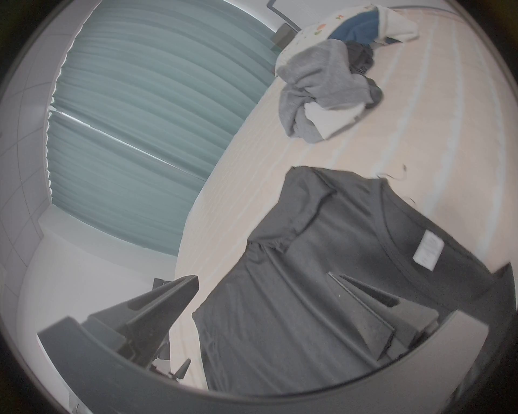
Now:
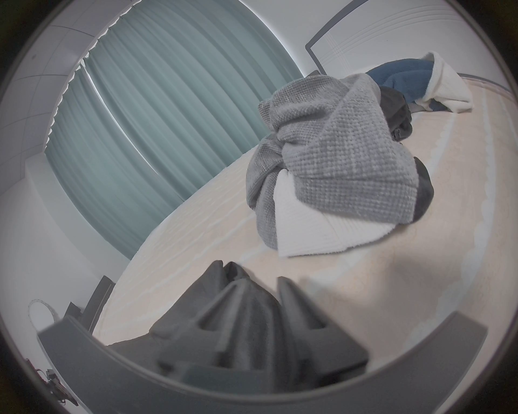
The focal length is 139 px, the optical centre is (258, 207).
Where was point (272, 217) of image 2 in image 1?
[311, 126]
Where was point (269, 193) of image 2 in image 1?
[303, 117]
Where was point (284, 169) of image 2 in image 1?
[306, 102]
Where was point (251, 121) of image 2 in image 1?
[240, 87]
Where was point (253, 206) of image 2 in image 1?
[292, 132]
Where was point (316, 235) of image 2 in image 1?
[336, 120]
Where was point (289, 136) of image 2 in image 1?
[307, 83]
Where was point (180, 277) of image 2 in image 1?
[257, 197]
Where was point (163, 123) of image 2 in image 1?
[159, 119]
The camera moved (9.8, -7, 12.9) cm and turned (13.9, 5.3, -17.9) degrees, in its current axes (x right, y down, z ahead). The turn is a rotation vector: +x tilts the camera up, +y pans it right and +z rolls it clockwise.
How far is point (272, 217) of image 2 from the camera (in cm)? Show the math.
Match in image 1: (311, 126)
Lens distortion: too large to triangulate
Depth: about 14.4 cm
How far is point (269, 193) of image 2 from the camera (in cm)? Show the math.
Match in image 1: (303, 117)
Lens distortion: too large to triangulate
Depth: about 16.1 cm
